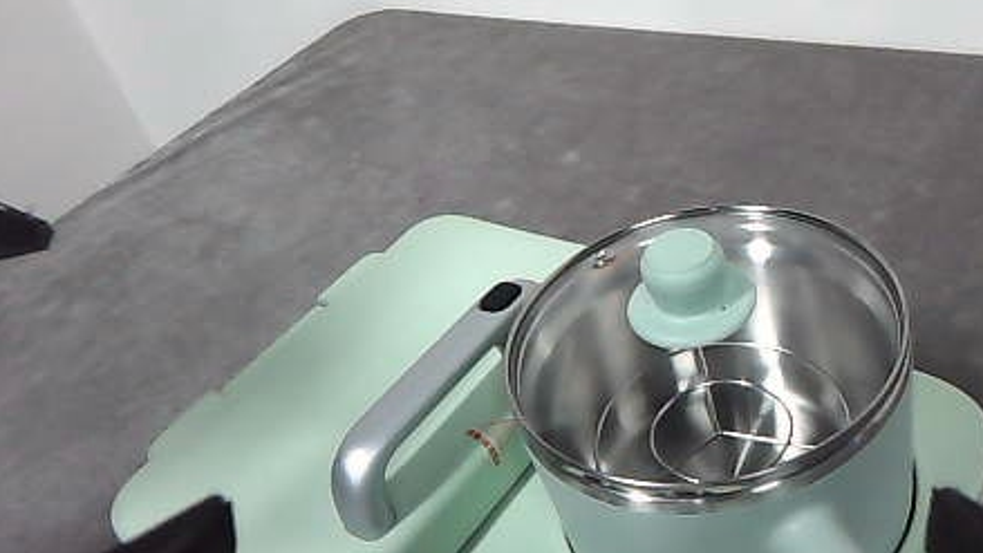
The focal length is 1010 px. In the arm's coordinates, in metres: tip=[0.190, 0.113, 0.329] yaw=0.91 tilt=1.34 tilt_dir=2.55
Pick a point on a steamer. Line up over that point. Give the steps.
Steamer: at (719, 491)
Where the gripper would land: below the picture
Gap right in the picture ~ 0.004 m
Gap up in the picture ~ 0.151 m
Picture right, in the arm's axes = (cos(yaw), sin(yaw)) = (cos(0.91), sin(0.91)) = (0.614, 0.790)
Picture up, in the arm's axes = (-sin(yaw), cos(yaw)) = (-0.790, 0.614)
Move = gap right * picture right + gap up * picture up = 0.004 * (0.614, 0.790) + 0.151 * (-0.790, 0.614) = (-0.117, 0.096) m
New position = tip + move = (0.190, 0.113) + (-0.117, 0.096) = (0.073, 0.209) m
Distance to move = sqrt((-0.117)**2 + 0.096**2) = 0.151 m
Lined up already (within 0.02 m)? 0.151 >= 0.02, so no
